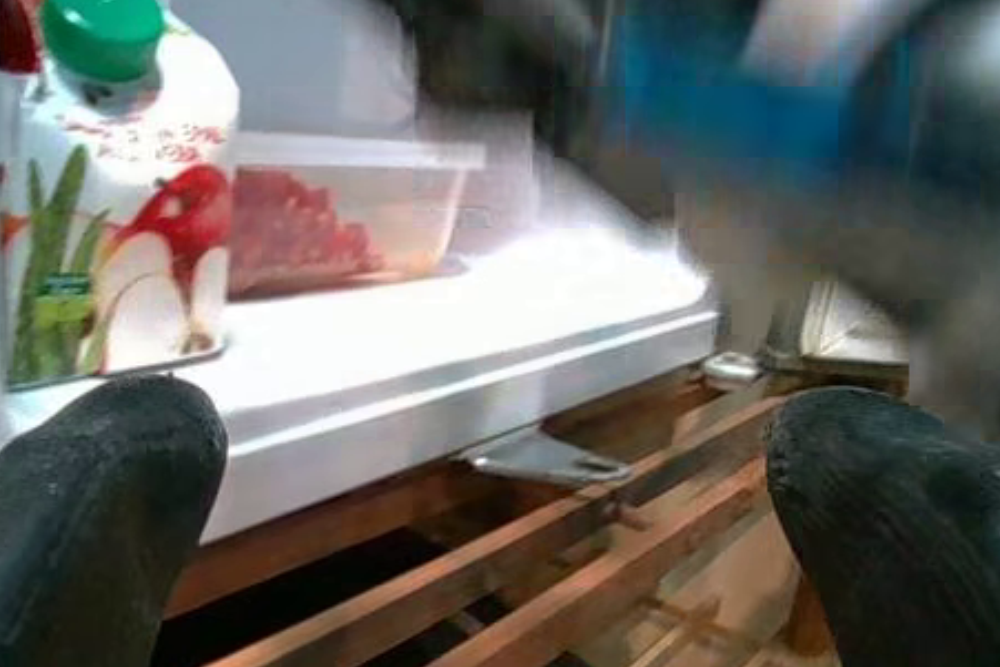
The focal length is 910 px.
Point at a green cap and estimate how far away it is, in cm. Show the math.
Position in the image: (105, 23)
Edges: (42, 7), (160, 37)
Size in pixels = sqrt((160 - 42)**2 + (37 - 7)**2) = 122 px
Real size ~ 2.7 cm
Distance = focal length * real size / size in pixels = 910 * 2.7 / 122 = 20.1 cm
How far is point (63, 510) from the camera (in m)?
0.067
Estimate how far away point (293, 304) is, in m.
0.328
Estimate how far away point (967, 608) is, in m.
0.067
